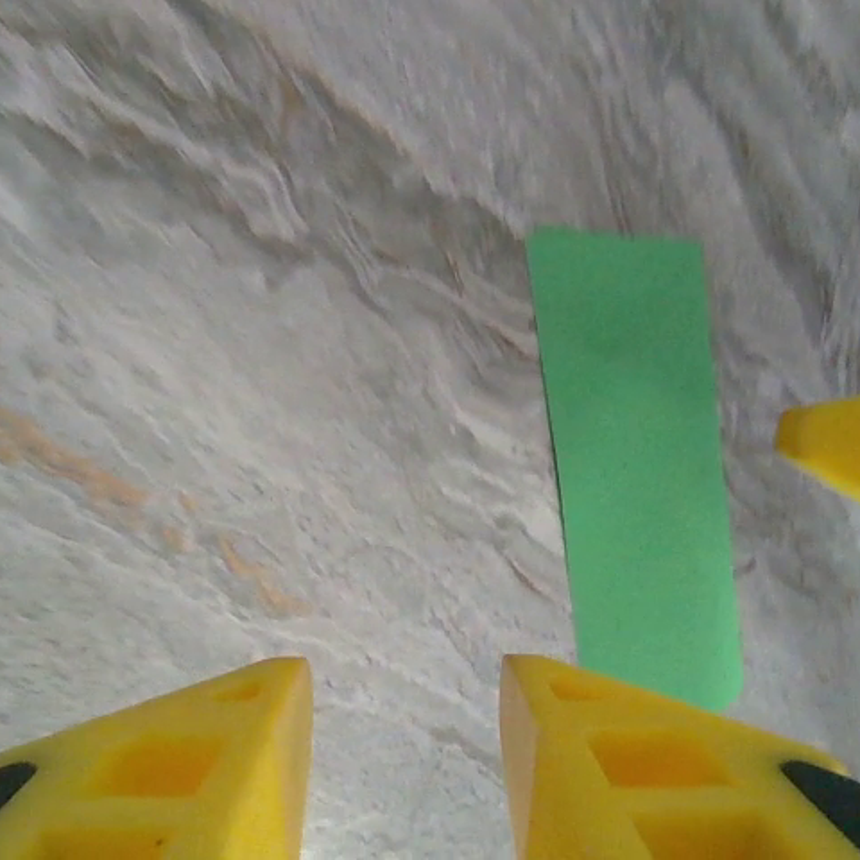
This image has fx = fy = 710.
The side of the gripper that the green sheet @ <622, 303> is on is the right.
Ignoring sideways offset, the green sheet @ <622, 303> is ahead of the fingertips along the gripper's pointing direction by two hundred eight millimetres.
